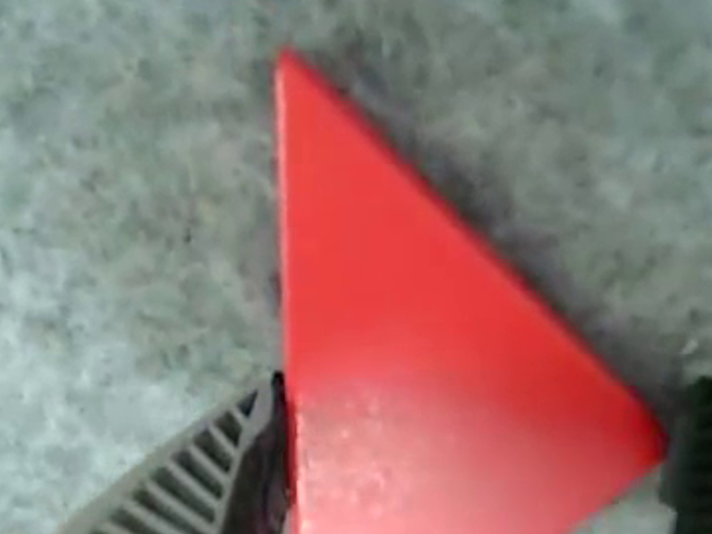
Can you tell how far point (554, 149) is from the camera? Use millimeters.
107 mm
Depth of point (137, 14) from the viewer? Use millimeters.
104 mm
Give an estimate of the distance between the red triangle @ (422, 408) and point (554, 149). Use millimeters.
35 mm
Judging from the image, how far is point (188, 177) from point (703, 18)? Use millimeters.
63 mm
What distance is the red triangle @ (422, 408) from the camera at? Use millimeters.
109 mm
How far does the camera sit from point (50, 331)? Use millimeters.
119 mm
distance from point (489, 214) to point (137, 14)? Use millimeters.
48 mm
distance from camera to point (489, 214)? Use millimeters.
110 mm
